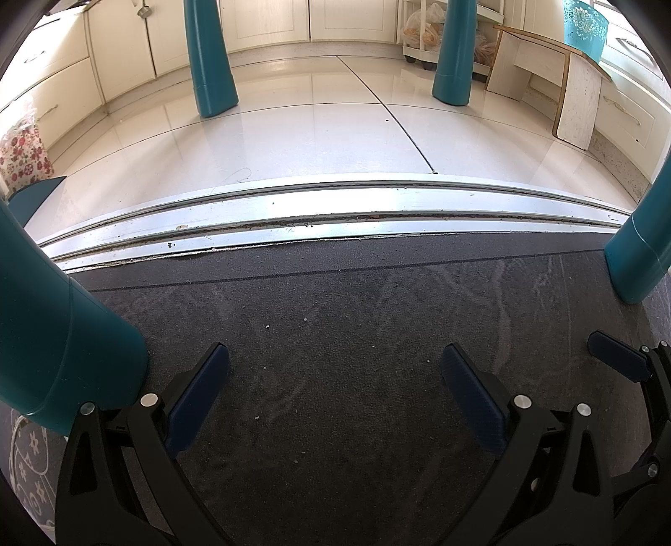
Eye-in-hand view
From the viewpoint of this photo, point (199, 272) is 0.137 meters away.
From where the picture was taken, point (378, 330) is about 0.118 meters away.
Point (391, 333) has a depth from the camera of 0.116 meters.
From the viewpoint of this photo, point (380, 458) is 0.083 meters away.
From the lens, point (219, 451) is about 0.082 meters away.
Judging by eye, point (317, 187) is 0.184 meters from the camera.
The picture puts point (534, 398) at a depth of 0.091 meters.
